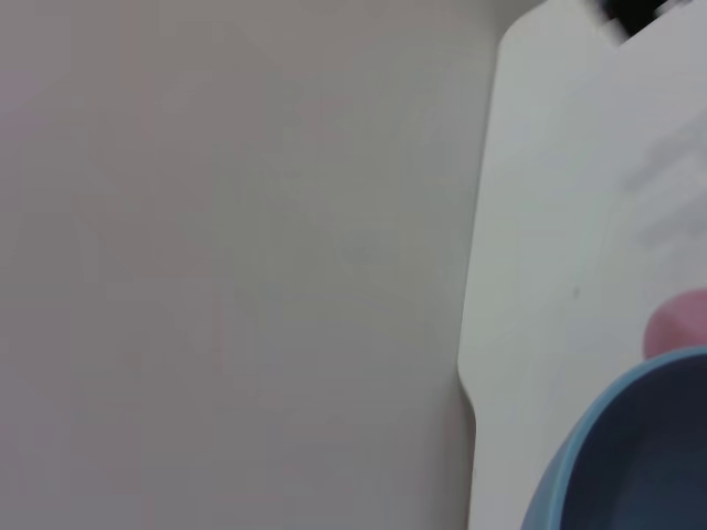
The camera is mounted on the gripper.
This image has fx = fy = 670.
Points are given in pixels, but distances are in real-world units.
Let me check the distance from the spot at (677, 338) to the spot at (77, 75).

13.5 inches

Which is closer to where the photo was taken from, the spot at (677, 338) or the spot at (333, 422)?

The spot at (677, 338)

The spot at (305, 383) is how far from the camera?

16.2 inches

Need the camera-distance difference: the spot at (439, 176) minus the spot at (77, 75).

8.4 inches

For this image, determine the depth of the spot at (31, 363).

11.9 inches

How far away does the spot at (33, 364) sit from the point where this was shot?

11.9 inches

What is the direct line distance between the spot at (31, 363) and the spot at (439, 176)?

14.7 inches

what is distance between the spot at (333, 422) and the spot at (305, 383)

1.2 inches

